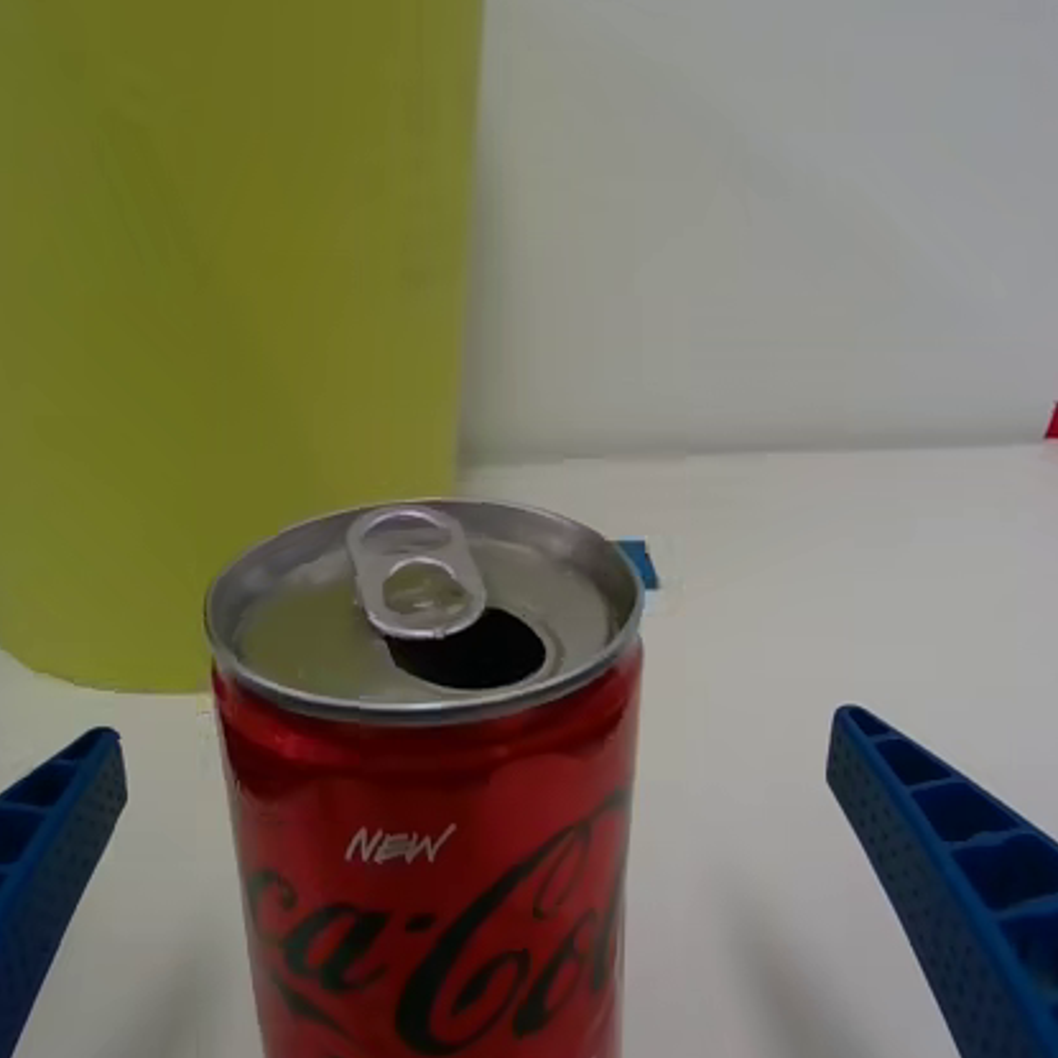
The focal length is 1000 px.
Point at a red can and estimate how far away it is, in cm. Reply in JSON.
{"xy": [434, 888], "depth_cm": 10.4}
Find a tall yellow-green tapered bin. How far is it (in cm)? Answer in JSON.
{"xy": [177, 202], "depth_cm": 23.0}
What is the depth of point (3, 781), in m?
0.249
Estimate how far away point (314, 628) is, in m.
0.113
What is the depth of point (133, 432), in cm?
25.2
